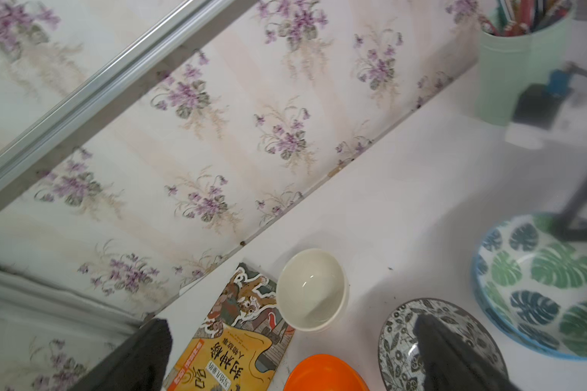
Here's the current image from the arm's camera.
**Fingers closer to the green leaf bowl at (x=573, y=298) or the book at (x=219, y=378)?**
The green leaf bowl

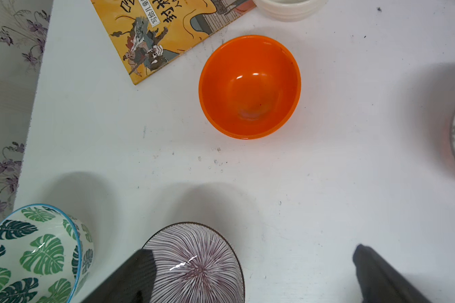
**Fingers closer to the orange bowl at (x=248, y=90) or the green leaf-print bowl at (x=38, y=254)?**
The orange bowl

